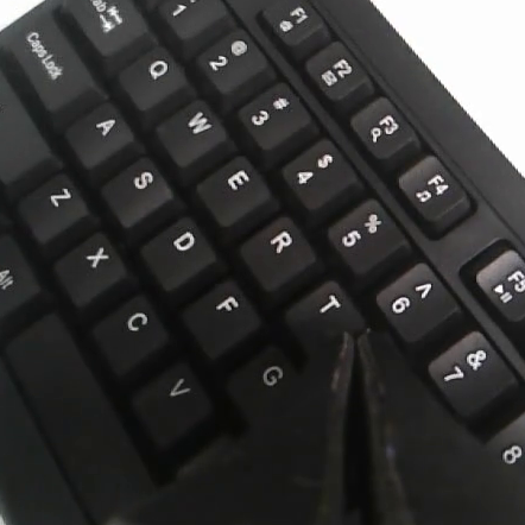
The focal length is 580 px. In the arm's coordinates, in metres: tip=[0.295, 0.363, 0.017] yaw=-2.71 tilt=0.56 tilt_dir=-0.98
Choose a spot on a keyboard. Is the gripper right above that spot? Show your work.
Keyboard: at (220, 182)
Where the gripper would land: (357, 402)
Gap right in the picture ≈ -0.035 m
Gap up in the picture ≈ 0.051 m
Picture right, in the arm's axes = (cos(yaw), sin(yaw)) = (cos(-2.71), sin(-2.71)) = (-0.908, -0.418)
Picture up, in the arm's axes = (-sin(yaw), cos(yaw)) = (0.418, -0.908)
Move = gap right × picture right + gap up × picture up = -0.035 × (-0.908, -0.418) + 0.051 × (0.418, -0.908) = (0.053, -0.032) m
New position = tip + move = (0.295, 0.363) + (0.053, -0.032) = (0.348, 0.331) m
Length of the move = √(0.053² + (-0.032)²) = 0.062 m
Lined up (within 0.02 m)? 0.062 ≥ 0.02, so no
